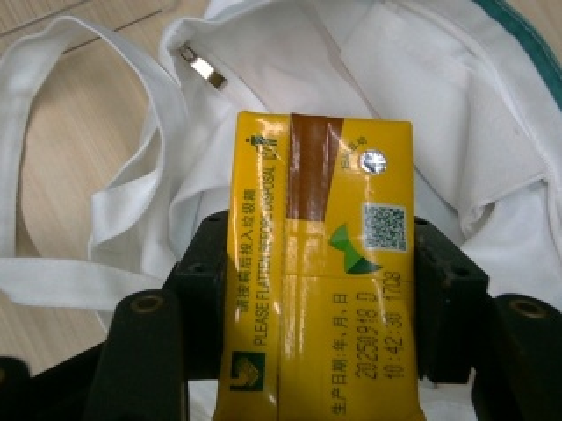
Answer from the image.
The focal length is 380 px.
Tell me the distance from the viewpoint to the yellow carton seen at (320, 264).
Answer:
7.9 cm
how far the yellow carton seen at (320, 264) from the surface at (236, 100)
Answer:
17.7 cm
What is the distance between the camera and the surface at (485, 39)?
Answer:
21.6 cm
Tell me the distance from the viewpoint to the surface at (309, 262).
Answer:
7.9 cm
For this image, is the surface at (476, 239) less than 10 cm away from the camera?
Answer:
no
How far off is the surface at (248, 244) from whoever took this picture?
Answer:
8.0 cm
